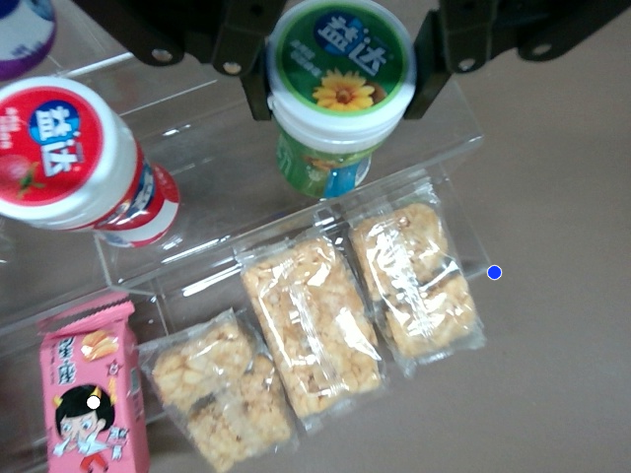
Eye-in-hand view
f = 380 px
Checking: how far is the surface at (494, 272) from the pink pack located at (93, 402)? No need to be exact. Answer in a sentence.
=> The vector from the surface at (494, 272) to the pink pack located at (93, 402) has a length of 30 centimeters.
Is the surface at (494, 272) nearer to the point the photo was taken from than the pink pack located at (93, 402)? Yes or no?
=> no
